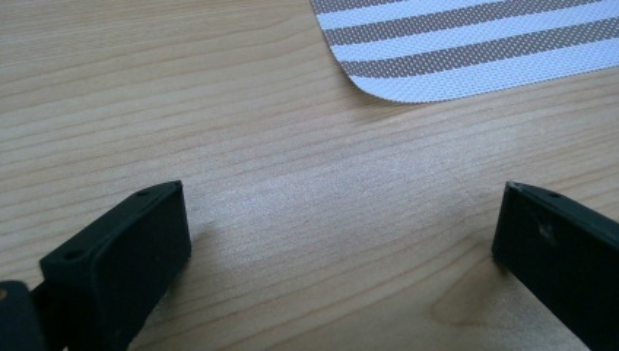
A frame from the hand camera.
1. Would pixel column 231, row 27 be farther from the viewpoint than pixel column 429, row 290?
(A) No
(B) Yes
B
2. For this image, determine the depth of pixel column 222, row 228.
(A) 15 cm
(B) 10 cm
(C) 23 cm
B
3. Say the depth of pixel column 243, row 300.
(A) 4 cm
(B) 2 cm
(C) 1 cm
(D) 9 cm
D
